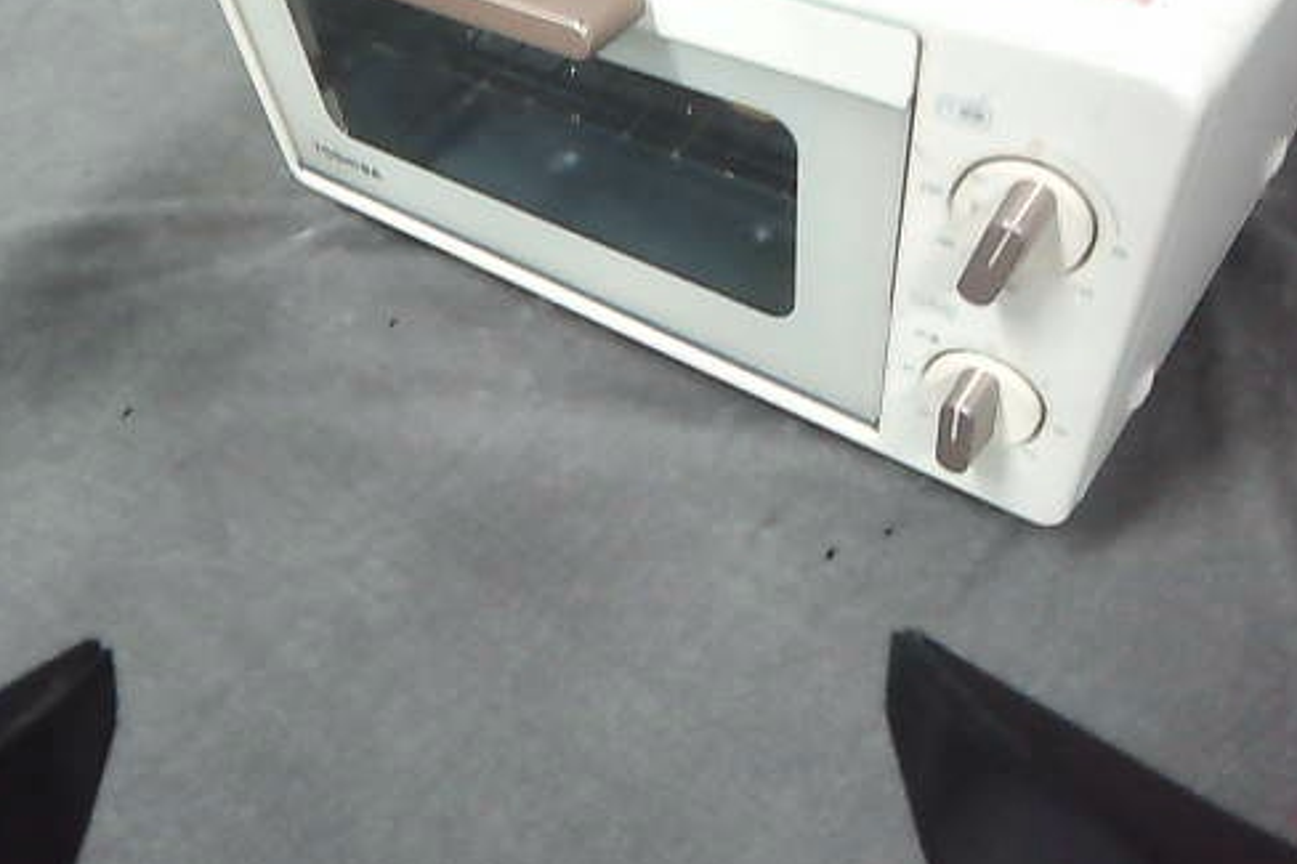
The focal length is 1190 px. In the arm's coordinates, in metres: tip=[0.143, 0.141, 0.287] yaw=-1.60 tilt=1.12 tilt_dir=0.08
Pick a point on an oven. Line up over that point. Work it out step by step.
Oven: pixel (692, 97)
Spot straight below the gripper: below the image
Offset right in the image ~ 0.034 m
Offset up in the image ~ 0.247 m
Image right, in the arm's axes = (cos(yaw), sin(yaw)) = (cos(-1.60), sin(-1.60)) = (-0.029, -1.000)
Image up, in the arm's axes = (-sin(yaw), cos(yaw)) = (1.000, -0.029)
Move = offset right * image right + offset up * image up = 0.034 * (-0.029, -1.000) + 0.247 * (1.000, -0.029) = (0.246, -0.041) m
New position = tip + move = (0.143, 0.141) + (0.246, -0.041) = (0.389, 0.100) m
Length of the move = sqrt(0.246**2 + (-0.041)**2) = 0.249 m
Lined up to begin with (within 0.02 m)? 0.249 >= 0.02, so no
